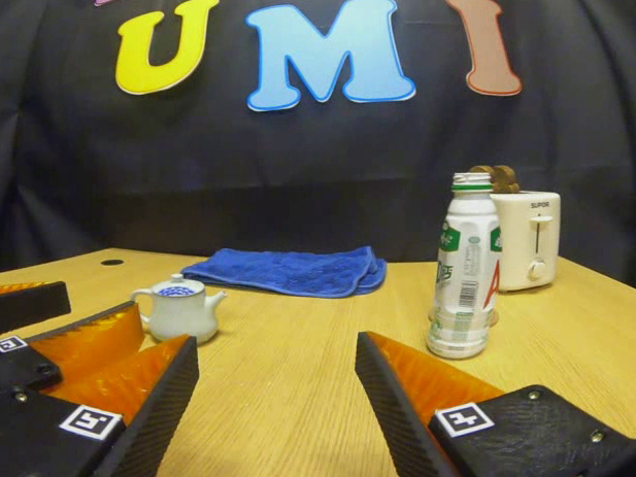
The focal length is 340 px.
Of the spot at pixel (230, 25) and the spot at pixel (307, 368), the one farther from the camera is the spot at pixel (230, 25).
Of the spot at pixel (476, 311) and the spot at pixel (45, 131), the one farther from the camera is the spot at pixel (45, 131).
The spot at pixel (341, 233) sits 69.8 cm from the camera.
From the viewpoint of this photo, the spot at pixel (465, 1) is 53.8 cm away.
The spot at pixel (465, 1) and the spot at pixel (307, 368) sit about 90.0 cm from each other.
The spot at pixel (367, 253) appears at a camera distance of 61.5 cm.
